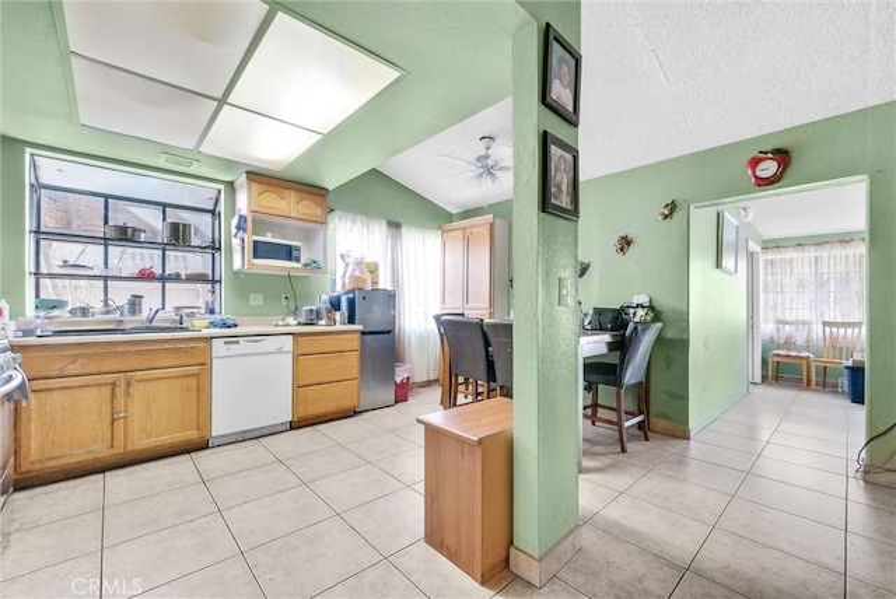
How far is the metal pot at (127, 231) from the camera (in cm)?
303.7
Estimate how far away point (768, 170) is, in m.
2.70
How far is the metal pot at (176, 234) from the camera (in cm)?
325.8
